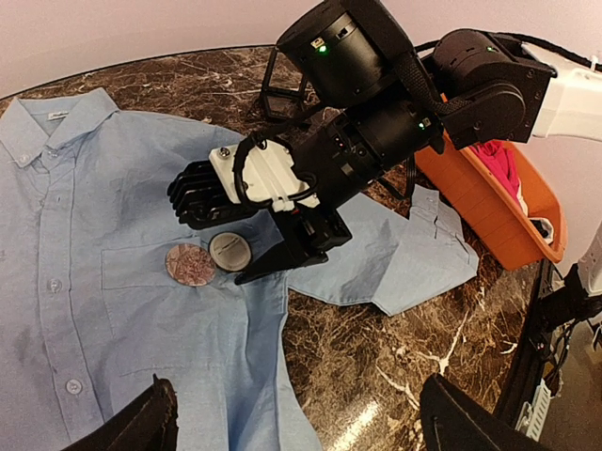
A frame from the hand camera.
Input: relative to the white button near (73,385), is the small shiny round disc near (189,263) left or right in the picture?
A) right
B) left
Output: A)
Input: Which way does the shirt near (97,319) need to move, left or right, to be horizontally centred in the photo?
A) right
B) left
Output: A)
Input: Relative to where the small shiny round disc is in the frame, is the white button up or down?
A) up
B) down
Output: B)
